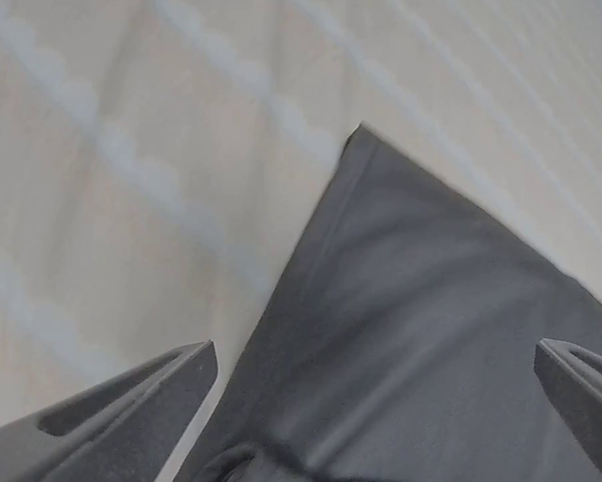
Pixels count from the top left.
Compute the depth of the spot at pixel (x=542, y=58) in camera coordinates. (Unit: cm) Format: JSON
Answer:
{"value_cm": 32.7}
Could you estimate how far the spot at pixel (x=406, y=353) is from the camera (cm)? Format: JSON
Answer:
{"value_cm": 18.4}
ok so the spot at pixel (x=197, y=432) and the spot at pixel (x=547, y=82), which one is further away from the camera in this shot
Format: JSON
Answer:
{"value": "spot at pixel (x=547, y=82)"}
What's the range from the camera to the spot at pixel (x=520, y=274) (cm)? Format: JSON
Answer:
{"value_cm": 22.6}
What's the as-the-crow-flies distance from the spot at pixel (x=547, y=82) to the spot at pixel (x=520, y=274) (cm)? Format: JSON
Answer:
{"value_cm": 26.8}
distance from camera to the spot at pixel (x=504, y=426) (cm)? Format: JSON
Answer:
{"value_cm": 20.1}
